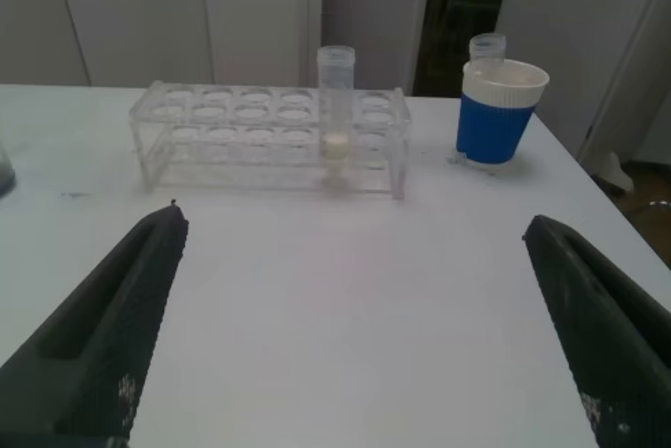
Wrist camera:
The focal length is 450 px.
the blue paper cup distance to camera (inches):
15.5
grip width for the blue paper cup (inches):
2.4
the blue paper cup real-world length (inches):
4.0
